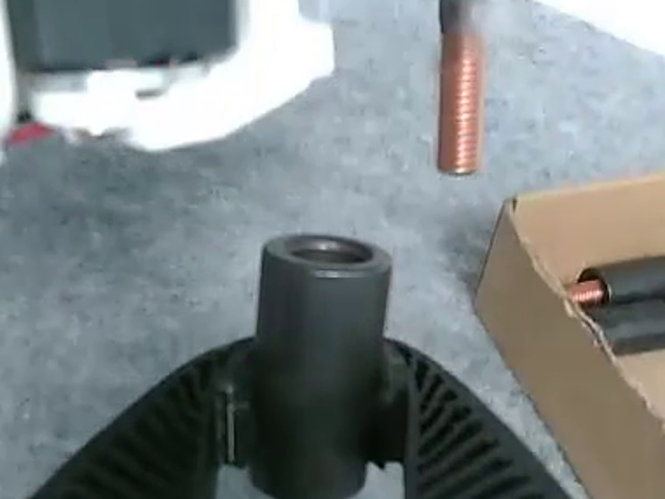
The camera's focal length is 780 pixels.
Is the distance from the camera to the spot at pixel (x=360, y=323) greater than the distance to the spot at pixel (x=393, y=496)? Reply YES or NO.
NO
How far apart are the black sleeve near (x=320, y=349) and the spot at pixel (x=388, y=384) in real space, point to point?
Just about 0.6 inches.
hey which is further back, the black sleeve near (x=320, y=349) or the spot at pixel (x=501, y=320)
Farther: the spot at pixel (x=501, y=320)
